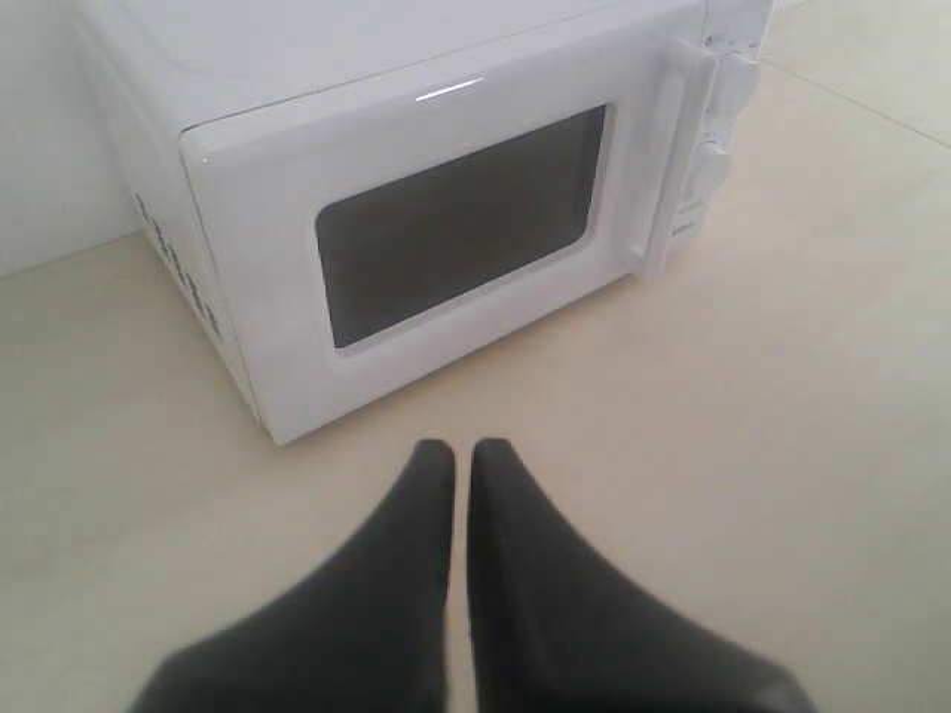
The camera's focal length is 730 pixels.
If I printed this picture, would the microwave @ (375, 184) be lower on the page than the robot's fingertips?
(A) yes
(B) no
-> B
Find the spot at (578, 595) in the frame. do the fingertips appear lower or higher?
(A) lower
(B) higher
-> B
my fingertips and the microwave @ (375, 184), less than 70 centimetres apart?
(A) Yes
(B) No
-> A
